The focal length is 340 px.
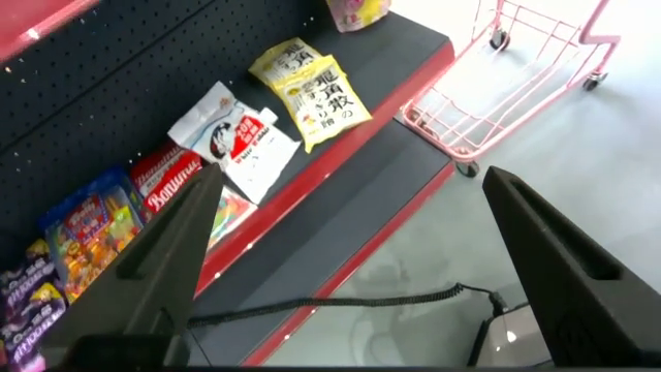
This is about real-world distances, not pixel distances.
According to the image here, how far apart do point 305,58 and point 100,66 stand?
36.9cm

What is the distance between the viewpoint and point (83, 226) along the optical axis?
23.59 inches

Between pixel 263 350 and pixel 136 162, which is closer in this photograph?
pixel 136 162

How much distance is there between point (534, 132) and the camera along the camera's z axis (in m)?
1.123

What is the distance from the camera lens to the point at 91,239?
1.921 ft

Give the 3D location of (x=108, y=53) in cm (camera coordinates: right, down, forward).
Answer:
(-37.1, -23.4, 55.9)

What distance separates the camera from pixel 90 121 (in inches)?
23.70

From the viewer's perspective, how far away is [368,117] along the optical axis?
2.001ft

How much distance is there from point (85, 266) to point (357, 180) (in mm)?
708

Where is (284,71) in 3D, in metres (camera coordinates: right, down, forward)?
(-0.098, -0.253, 0.705)

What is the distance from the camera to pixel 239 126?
623mm

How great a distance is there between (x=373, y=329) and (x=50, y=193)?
811 millimetres

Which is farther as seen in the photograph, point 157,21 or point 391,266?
point 391,266

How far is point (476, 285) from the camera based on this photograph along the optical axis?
96.0 cm

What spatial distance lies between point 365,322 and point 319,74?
674 millimetres

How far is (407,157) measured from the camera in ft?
3.449

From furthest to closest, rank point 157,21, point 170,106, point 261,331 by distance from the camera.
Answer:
point 261,331, point 170,106, point 157,21
